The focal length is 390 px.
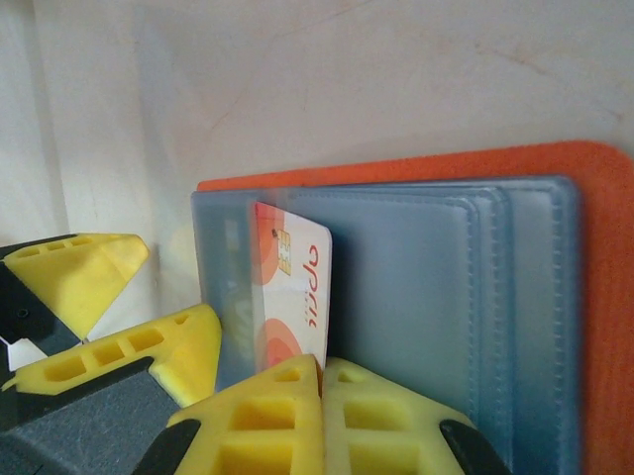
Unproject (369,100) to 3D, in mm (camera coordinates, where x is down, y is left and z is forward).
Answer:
(-31, -12, 87)

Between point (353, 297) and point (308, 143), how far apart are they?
0.04 meters

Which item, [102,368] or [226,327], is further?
[226,327]

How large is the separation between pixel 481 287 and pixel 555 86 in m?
0.03

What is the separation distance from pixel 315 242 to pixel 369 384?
32 mm

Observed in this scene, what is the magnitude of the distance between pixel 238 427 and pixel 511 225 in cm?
5.7

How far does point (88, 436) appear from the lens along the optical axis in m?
0.11

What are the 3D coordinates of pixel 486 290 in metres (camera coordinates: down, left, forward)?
(0.009, -0.028, 0.063)

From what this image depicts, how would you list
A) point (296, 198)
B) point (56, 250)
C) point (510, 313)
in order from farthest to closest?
1. point (56, 250)
2. point (296, 198)
3. point (510, 313)

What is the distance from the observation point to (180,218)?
18.8 centimetres

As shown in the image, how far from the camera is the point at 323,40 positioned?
9.5 cm

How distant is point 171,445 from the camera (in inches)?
2.25

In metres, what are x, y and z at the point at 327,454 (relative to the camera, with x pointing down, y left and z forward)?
(0.031, -0.002, 0.056)

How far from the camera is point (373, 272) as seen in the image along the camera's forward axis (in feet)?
0.27

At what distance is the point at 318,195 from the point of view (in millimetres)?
94

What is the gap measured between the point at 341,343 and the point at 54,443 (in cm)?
8.0

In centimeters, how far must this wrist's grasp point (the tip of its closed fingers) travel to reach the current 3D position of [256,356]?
4.1

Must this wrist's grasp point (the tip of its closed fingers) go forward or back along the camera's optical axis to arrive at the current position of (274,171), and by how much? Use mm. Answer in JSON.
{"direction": "forward", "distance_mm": 25}

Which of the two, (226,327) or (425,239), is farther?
(226,327)

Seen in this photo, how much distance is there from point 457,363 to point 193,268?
0.465 ft

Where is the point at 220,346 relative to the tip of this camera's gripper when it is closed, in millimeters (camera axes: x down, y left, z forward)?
(11, 40, 63)

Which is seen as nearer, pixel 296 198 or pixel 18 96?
pixel 296 198

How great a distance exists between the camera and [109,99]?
0.26m

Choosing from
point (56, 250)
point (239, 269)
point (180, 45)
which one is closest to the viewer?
point (239, 269)

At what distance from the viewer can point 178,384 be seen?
12.0 cm

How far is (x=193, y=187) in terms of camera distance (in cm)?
17.0

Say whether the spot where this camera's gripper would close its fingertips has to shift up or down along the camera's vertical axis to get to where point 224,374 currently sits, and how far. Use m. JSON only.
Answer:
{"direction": "down", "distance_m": 0.022}
